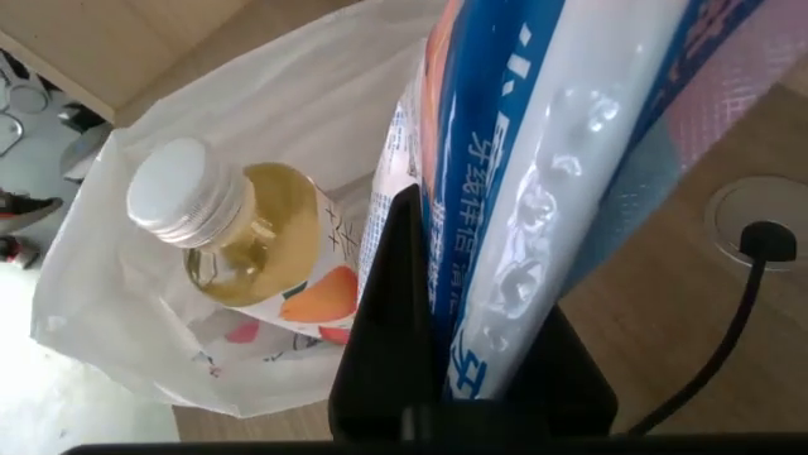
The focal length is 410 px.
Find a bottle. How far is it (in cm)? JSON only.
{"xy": [261, 233], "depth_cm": 16.7}
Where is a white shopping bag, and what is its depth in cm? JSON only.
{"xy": [293, 106], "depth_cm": 26.9}
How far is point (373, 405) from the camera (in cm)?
6.7
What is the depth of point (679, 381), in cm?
20.6
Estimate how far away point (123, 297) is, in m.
0.266
